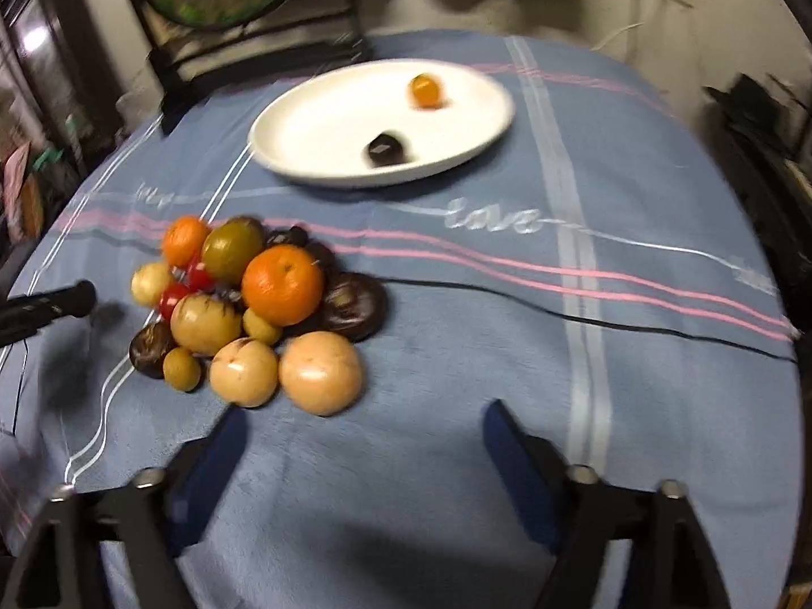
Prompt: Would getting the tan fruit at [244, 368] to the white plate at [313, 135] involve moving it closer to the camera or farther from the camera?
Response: farther

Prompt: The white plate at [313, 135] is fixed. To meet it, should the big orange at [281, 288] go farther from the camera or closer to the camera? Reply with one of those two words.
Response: farther

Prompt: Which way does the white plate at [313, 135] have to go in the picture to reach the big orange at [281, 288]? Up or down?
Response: down

